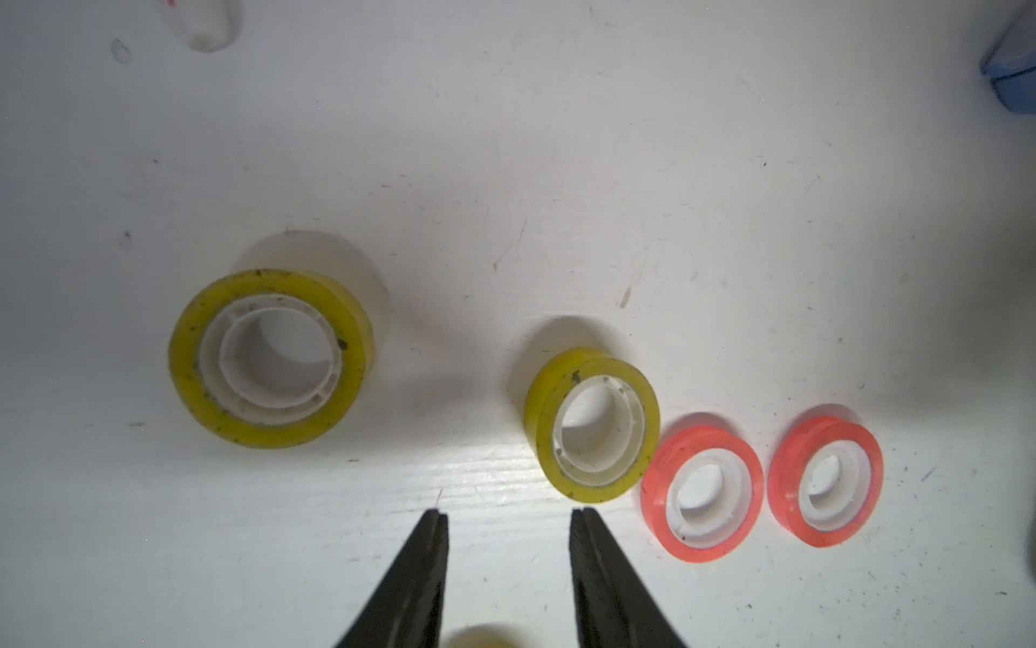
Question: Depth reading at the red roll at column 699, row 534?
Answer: 15.2 cm

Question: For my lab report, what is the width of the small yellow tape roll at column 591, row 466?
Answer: 4.8 cm

